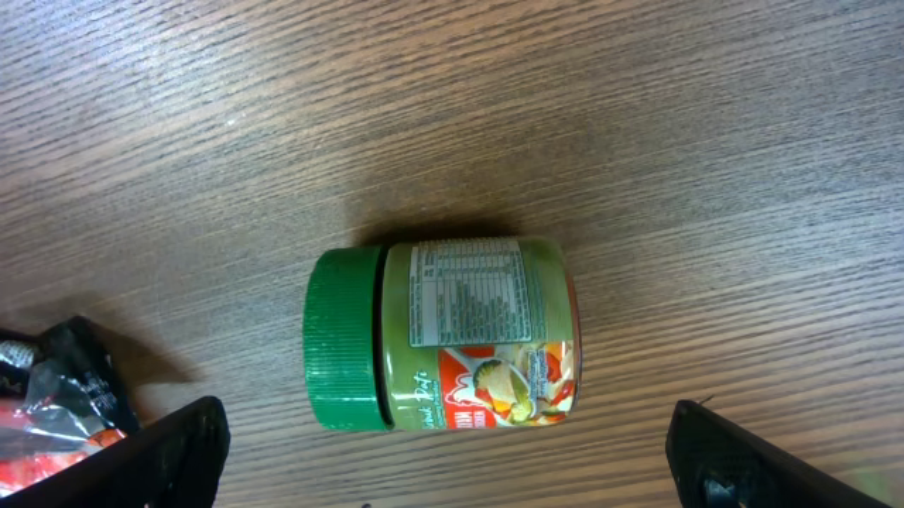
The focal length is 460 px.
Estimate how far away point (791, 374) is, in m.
0.219
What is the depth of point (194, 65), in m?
0.158
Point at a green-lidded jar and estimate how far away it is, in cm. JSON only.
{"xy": [441, 335], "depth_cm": 13.5}
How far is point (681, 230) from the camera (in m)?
0.183
